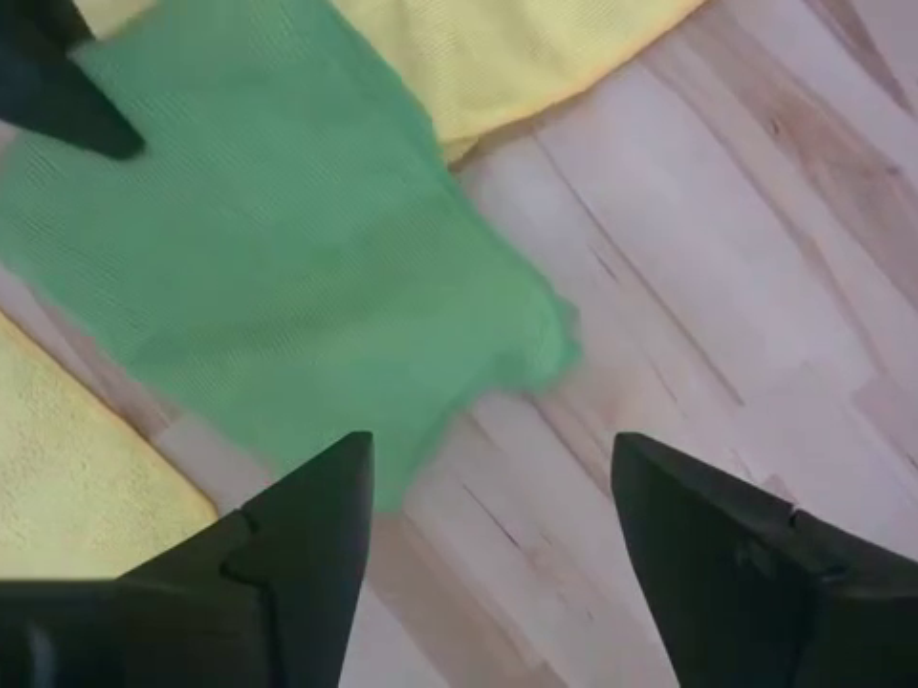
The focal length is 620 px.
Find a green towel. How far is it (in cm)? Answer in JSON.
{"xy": [303, 293], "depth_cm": 26.6}
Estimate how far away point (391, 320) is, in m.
0.27
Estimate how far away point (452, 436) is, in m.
0.28
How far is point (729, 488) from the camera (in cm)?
8.1
